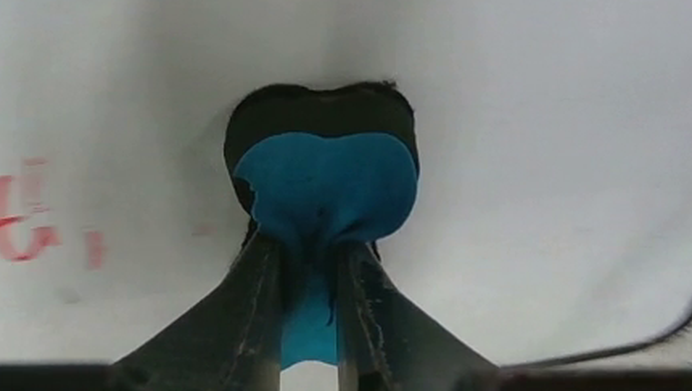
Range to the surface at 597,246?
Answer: approx. 201 millimeters
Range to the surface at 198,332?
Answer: approx. 91 millimeters
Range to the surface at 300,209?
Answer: approx. 132 millimeters
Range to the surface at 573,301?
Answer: approx. 223 millimeters
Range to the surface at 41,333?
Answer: approx. 177 millimeters
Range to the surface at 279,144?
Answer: approx. 124 millimeters
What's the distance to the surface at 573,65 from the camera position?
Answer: approx. 145 millimeters
